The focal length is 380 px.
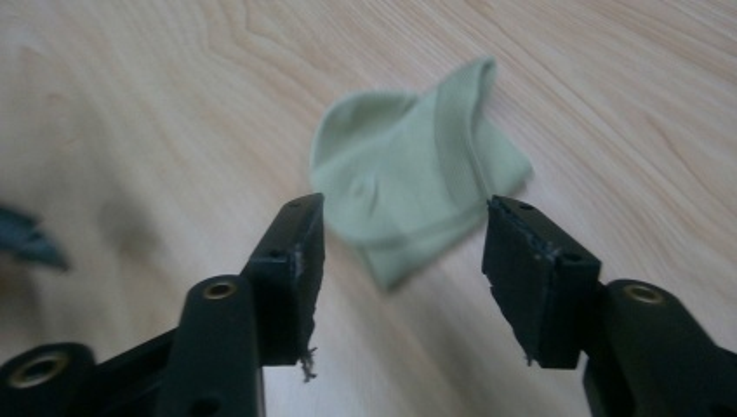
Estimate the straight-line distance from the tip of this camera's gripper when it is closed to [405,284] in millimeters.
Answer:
49

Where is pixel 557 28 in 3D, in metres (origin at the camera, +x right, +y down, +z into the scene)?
(0.099, -0.094, 0.197)

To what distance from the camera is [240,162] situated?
19.0 cm

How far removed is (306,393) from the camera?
5.64 inches

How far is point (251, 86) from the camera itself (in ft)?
0.686

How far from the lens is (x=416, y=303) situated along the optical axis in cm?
15.1

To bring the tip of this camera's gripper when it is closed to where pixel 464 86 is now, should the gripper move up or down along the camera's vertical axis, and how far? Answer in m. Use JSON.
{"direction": "up", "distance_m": 0.061}

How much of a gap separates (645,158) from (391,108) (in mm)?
112

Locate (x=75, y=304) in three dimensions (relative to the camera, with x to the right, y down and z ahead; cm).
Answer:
(-13.4, 4.4, 17.1)

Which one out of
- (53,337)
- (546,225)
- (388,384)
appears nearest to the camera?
(546,225)

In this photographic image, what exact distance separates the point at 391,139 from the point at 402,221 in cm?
3.8

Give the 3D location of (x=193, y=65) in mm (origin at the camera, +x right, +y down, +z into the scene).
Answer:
(-103, -84, 222)

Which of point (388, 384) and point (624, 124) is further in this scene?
point (624, 124)

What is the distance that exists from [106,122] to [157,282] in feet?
0.352

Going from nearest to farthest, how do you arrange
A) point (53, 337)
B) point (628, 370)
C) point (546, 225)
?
1. point (628, 370)
2. point (546, 225)
3. point (53, 337)

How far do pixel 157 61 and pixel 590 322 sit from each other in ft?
0.840

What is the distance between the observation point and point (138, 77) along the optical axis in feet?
0.736

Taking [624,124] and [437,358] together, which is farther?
[624,124]

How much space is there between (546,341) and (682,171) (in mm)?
136

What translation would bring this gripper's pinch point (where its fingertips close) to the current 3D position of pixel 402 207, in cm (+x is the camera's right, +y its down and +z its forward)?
(0.6, -0.7, 4.9)

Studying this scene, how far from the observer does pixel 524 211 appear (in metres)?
0.091

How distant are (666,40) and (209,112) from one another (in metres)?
0.236

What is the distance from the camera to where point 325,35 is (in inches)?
8.53

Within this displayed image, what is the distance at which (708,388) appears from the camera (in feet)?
0.160

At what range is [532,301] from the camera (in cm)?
7.6

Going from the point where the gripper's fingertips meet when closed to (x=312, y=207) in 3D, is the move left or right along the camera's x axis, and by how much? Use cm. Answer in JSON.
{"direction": "left", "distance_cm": 2.3}

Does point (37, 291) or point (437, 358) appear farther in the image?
point (37, 291)
